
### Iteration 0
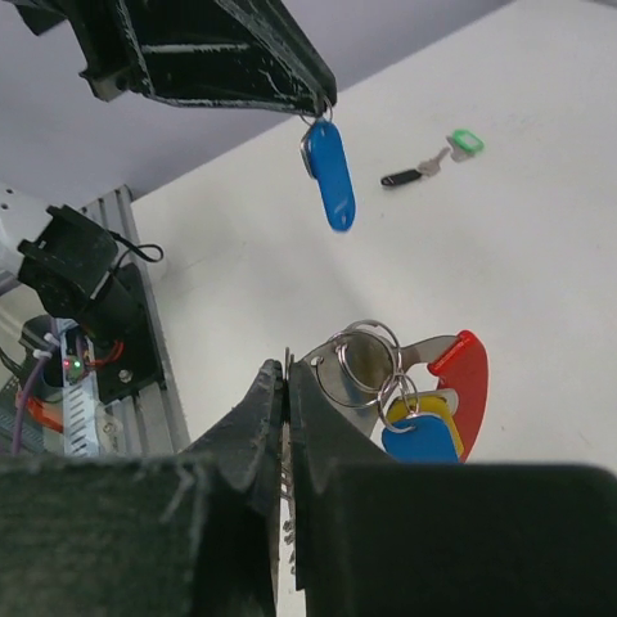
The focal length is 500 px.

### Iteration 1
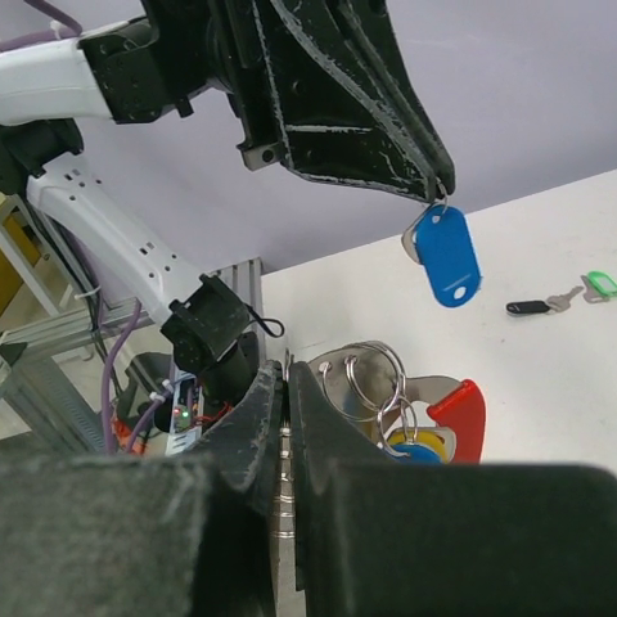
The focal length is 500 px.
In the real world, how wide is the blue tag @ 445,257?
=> around 0.8 inches

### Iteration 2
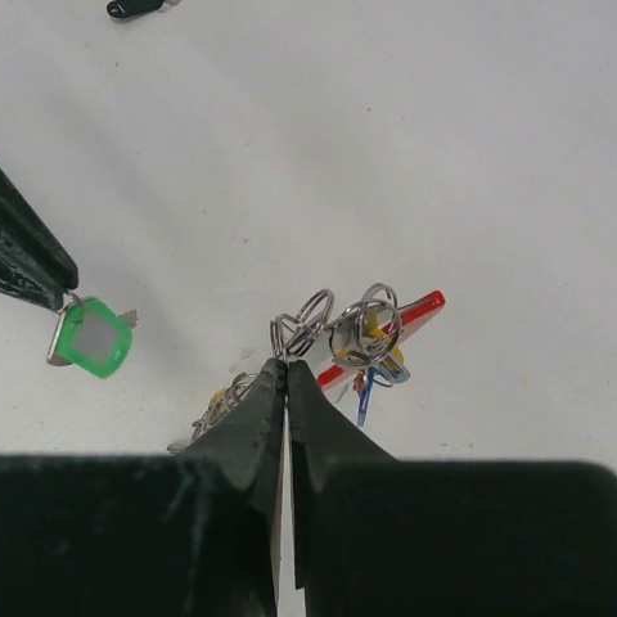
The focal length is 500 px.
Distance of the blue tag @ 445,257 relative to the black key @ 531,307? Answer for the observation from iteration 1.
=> around 17.2 inches
